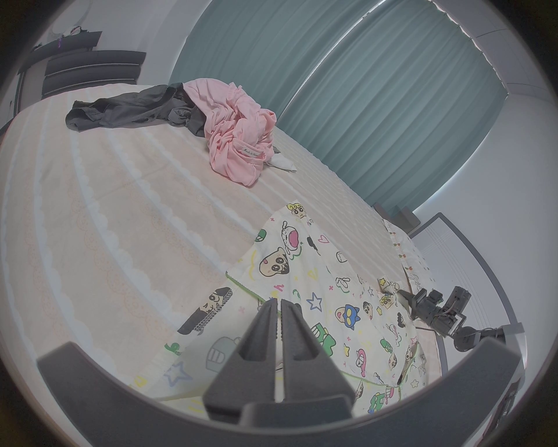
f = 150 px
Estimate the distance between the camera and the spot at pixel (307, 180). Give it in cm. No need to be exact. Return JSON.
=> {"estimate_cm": 56}
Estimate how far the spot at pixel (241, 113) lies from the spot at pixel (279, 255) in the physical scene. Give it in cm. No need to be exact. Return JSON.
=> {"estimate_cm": 31}
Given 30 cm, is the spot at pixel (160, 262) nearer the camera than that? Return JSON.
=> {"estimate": true}
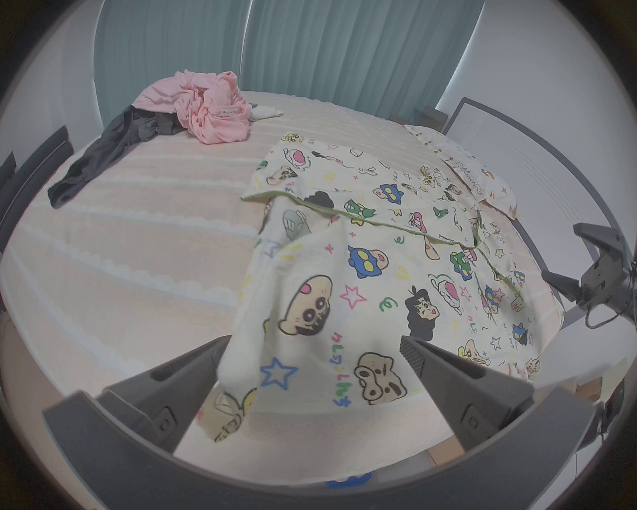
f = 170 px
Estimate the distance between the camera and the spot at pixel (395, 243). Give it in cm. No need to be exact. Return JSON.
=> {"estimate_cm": 21}
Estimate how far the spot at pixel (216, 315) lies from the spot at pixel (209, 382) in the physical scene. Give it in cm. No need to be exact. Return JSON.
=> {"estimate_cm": 7}
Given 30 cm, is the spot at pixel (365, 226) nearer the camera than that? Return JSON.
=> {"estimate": true}
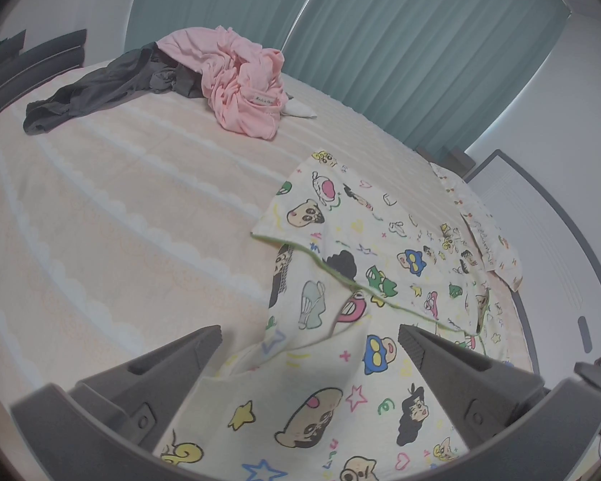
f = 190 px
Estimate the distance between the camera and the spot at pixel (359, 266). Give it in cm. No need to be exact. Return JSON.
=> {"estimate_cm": 21}
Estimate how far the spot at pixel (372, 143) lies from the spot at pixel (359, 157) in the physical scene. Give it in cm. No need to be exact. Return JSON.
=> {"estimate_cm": 24}
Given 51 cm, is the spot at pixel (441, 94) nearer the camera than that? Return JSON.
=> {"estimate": false}
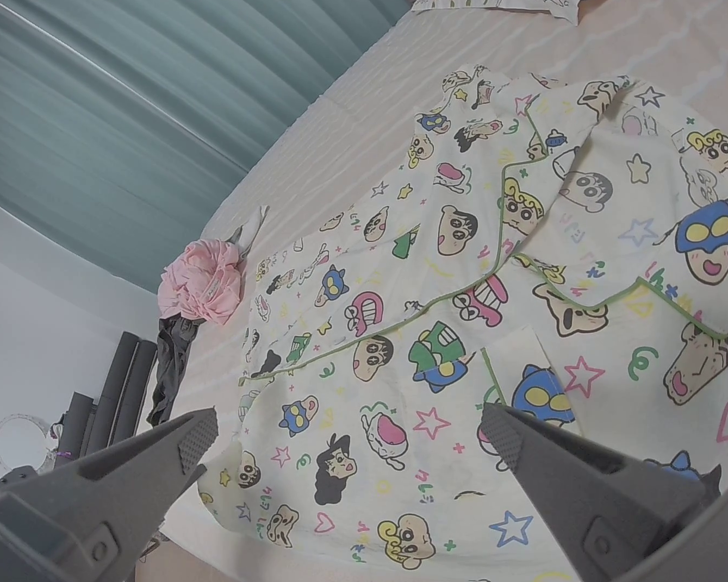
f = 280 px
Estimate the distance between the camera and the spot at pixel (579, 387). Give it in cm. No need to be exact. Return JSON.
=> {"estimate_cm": 14}
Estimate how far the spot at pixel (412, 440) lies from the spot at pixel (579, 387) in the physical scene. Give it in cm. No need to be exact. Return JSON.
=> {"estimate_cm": 12}
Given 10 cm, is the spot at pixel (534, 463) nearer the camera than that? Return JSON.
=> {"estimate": true}
